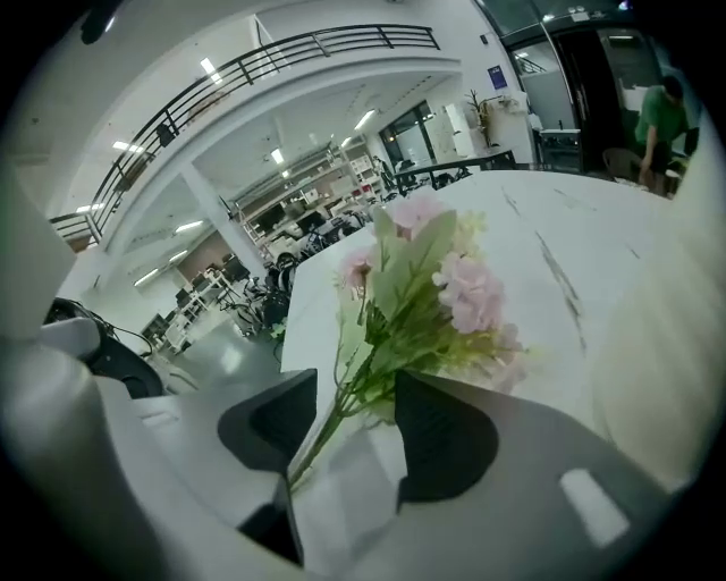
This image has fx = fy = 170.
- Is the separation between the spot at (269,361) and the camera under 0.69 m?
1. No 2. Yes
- 1
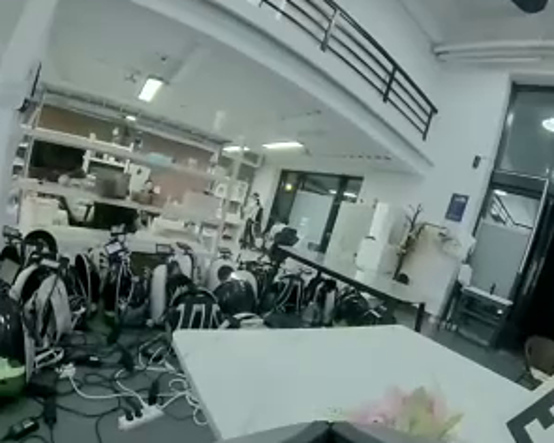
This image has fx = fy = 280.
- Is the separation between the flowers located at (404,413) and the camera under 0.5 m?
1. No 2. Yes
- 2
